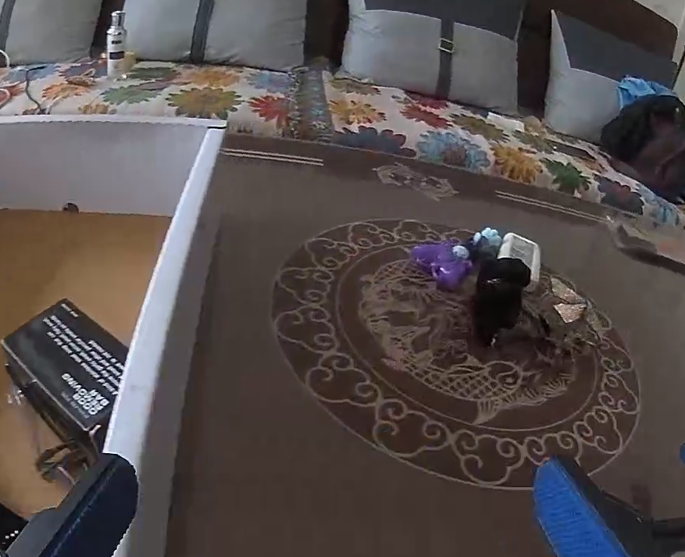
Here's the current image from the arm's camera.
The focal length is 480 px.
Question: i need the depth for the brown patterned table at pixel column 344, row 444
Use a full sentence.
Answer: The distance between the camera and the brown patterned table at pixel column 344, row 444 comes out to 0.296 meters.

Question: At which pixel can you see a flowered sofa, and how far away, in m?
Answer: column 203, row 91, 0.999 meters

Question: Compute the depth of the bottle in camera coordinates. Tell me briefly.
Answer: The bottle is at a depth of 0.964 meters.

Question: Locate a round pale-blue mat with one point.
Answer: I can't tell, because I don't see any round pale-blue mat.

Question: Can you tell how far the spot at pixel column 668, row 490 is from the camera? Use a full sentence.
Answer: The distance between the lens and the spot at pixel column 668, row 490 is 0.304 meters.

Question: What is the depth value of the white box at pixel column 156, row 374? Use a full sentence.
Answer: The white box at pixel column 156, row 374 appears at a camera distance of 0.191 meters.

